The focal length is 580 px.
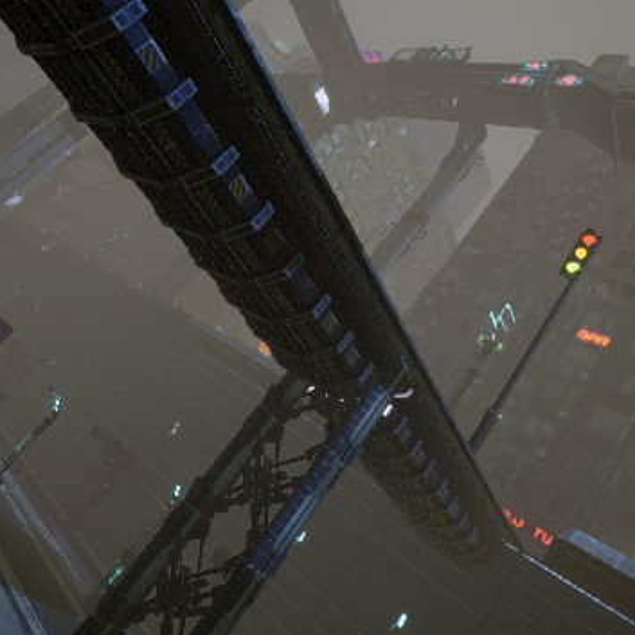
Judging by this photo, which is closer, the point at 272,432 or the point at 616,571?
the point at 272,432

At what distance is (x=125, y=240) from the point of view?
76.5 meters

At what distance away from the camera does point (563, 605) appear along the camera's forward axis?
22025 mm

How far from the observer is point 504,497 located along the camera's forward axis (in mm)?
35758

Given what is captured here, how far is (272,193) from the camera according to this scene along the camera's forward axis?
10.6 metres

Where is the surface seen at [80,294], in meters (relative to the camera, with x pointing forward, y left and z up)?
(50.89, 20.44, 2.34)

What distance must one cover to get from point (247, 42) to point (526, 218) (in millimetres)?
45841

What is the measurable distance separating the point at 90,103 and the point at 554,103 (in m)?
41.1

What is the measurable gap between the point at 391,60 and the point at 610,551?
4316cm

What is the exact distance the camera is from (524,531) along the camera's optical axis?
114ft

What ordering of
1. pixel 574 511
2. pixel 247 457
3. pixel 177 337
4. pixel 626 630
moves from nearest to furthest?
pixel 247 457
pixel 626 630
pixel 574 511
pixel 177 337

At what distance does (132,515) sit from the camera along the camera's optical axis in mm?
33384

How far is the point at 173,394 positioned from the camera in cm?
3792

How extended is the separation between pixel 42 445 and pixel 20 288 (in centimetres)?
2206

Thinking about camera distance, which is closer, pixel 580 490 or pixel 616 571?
pixel 616 571

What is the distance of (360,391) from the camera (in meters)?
16.1

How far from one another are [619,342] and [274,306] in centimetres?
3396

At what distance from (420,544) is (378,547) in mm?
1868

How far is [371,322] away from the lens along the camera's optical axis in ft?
44.5

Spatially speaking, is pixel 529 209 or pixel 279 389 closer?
pixel 279 389

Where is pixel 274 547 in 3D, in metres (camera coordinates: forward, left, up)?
(13.91, 0.95, -5.15)

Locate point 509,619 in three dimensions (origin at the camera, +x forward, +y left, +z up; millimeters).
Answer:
(22491, -7207, -11048)

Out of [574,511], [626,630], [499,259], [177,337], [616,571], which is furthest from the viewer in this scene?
[499,259]
